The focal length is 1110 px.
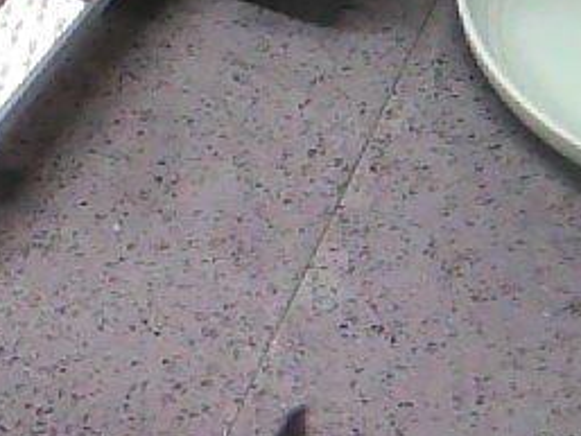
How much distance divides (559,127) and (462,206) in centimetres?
4.1

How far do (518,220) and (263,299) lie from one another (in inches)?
3.65

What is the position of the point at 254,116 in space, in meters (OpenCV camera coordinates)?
(-0.013, -0.038, 0.413)

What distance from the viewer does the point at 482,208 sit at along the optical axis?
0.393m

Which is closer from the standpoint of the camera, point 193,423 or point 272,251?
point 193,423

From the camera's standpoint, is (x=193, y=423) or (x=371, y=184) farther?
(x=371, y=184)

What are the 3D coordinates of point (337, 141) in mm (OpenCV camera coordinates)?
(17, -28, 407)

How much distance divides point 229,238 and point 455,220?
0.077 meters

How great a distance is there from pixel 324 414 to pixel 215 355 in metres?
0.039

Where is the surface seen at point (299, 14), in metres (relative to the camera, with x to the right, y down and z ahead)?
(0.003, -0.081, 0.446)

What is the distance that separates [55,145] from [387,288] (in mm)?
130

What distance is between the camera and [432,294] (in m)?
0.370

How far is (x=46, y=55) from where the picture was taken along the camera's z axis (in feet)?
1.209

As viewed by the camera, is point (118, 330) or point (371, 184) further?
point (371, 184)

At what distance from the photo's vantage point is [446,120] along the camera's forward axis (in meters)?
0.416

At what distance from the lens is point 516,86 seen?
1.273ft

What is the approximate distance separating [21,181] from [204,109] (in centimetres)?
7.4

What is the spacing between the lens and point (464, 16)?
0.406 meters

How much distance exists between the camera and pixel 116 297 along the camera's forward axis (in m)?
0.361

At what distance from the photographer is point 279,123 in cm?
41.1

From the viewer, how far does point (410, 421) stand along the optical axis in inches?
13.46

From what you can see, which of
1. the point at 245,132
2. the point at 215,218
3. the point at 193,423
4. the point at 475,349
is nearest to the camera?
the point at 193,423

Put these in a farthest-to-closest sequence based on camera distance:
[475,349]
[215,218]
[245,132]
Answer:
[245,132] > [215,218] > [475,349]
